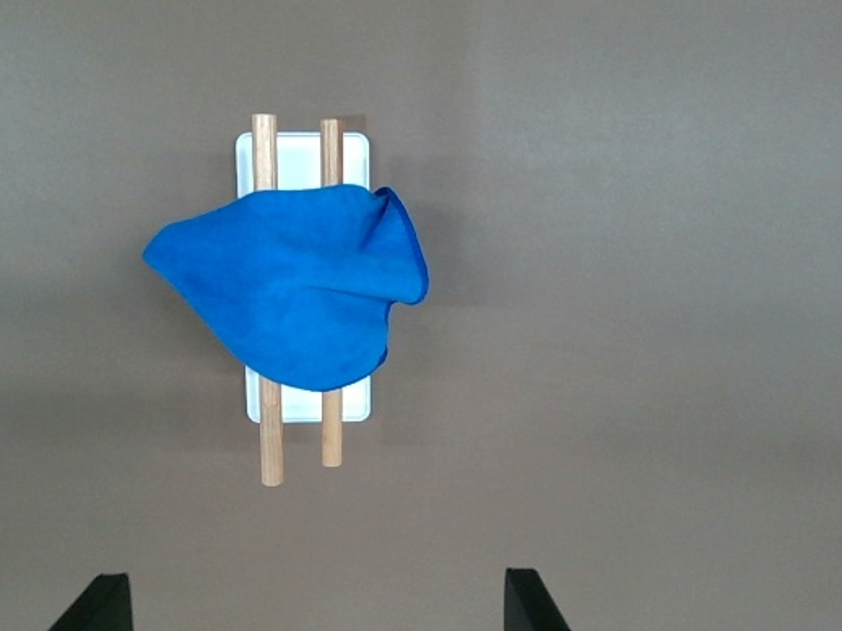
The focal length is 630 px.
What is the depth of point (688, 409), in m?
0.566
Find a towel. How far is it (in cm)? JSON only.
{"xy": [299, 280], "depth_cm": 37.4}
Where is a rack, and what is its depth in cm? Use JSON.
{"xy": [267, 443], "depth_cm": 42.0}
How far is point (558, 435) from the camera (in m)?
0.566
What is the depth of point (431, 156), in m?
0.509
